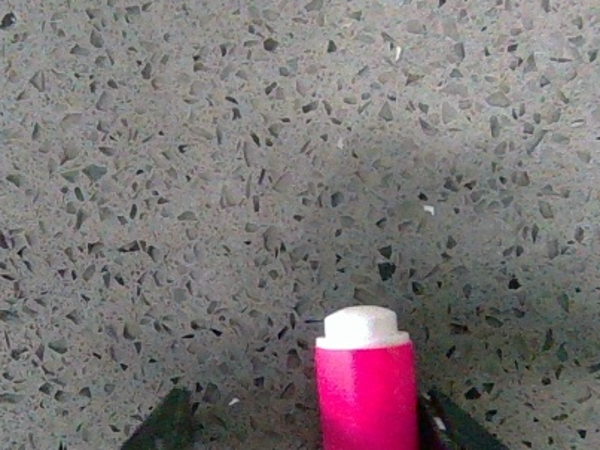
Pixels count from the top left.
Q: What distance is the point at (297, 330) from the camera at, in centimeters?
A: 10.0
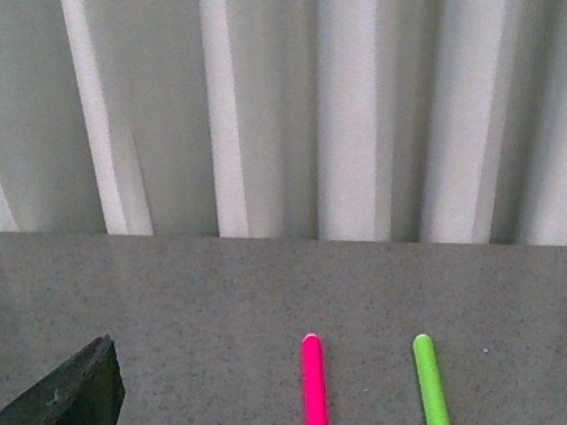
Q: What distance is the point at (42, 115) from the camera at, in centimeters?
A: 65.5
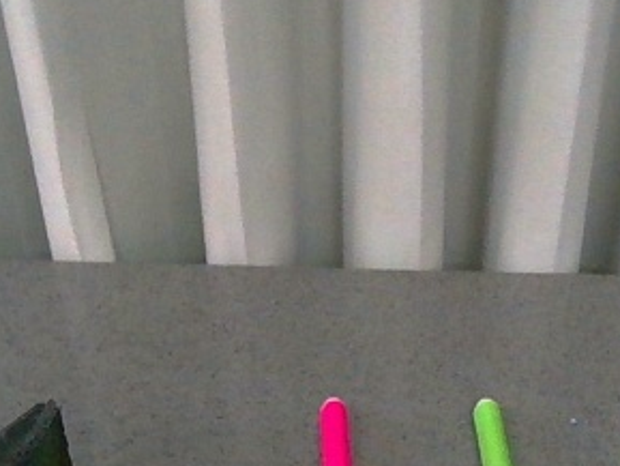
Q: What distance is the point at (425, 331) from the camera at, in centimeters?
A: 58.5
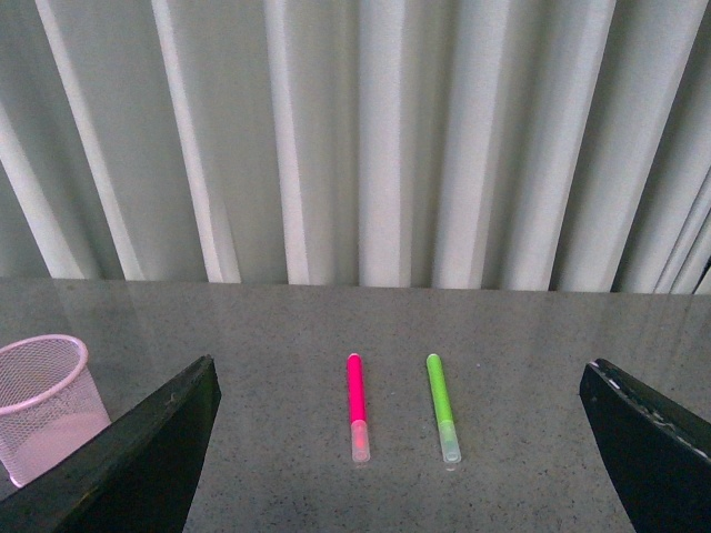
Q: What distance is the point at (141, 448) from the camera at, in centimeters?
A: 7.1
